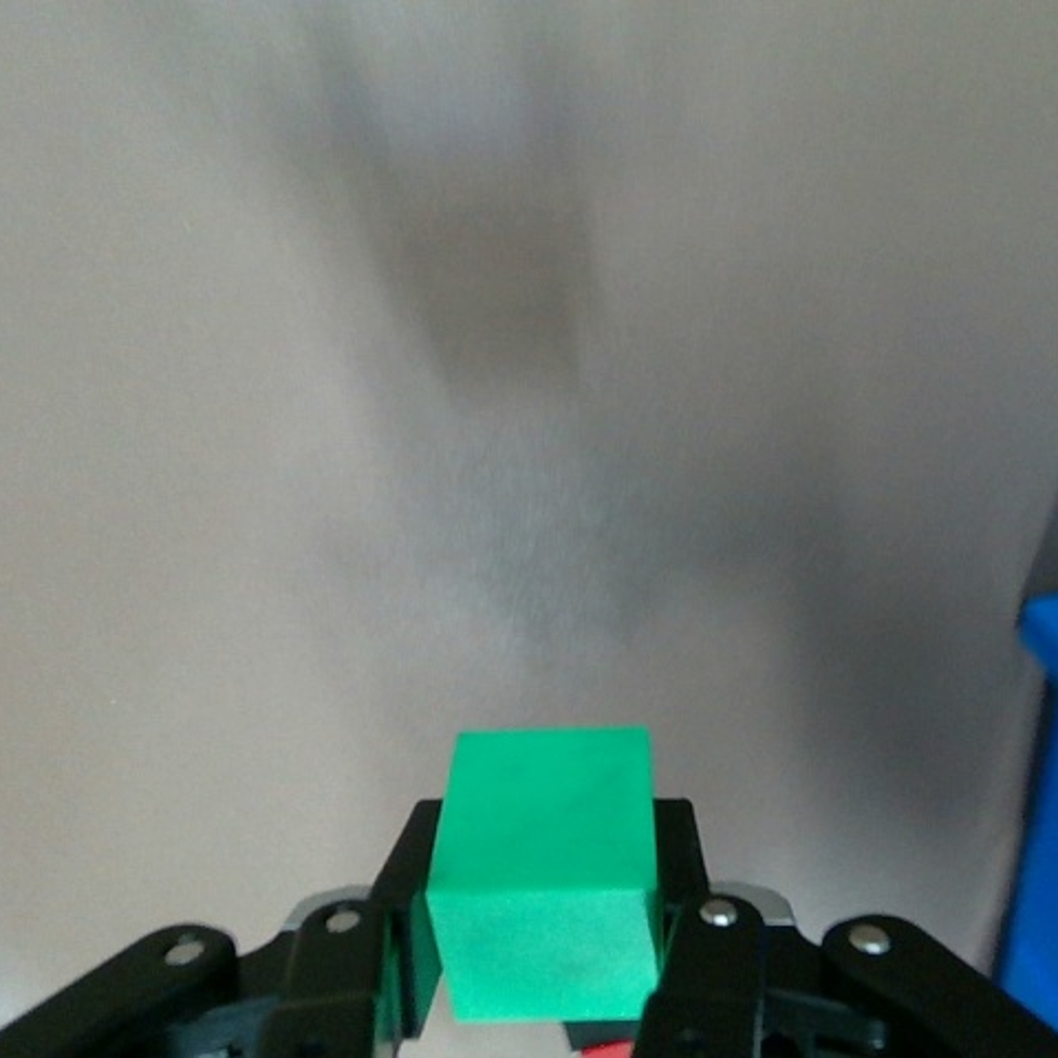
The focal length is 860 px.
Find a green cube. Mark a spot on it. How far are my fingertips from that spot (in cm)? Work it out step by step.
Where the fingertips would meet: at (553, 843), depth ≈ 16.4 cm
Green cube: at (547, 873), depth ≈ 12.9 cm
Ahead = object depth − fingertip depth = 12.9 − 16.4 = -3.5 cm
Right of the fingertips ≈ 0.1 cm
Down from the fingertips ≈ -0.8 cm
Distance = √(ahead² + right² + down²) = √((-3.5)² + 0.1² + (-0.8)²) = 3.6 cm
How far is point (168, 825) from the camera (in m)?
0.292
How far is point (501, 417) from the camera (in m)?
0.236
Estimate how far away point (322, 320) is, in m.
0.215
